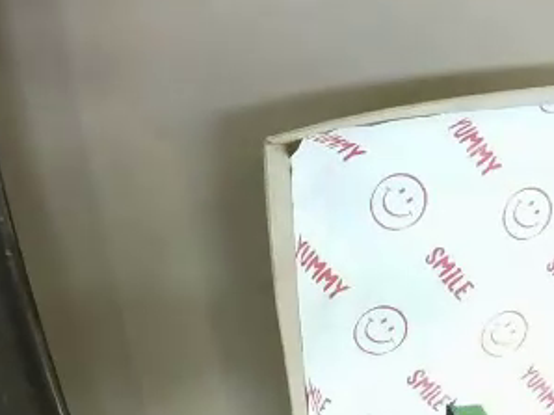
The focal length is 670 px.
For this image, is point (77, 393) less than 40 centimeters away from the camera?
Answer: yes
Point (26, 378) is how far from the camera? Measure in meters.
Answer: around 0.202 meters
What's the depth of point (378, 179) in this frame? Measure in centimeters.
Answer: around 19.7 centimeters
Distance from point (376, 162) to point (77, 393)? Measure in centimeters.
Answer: around 12.1 centimeters
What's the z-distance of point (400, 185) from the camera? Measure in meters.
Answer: around 0.198 meters
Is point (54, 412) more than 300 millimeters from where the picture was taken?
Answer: no
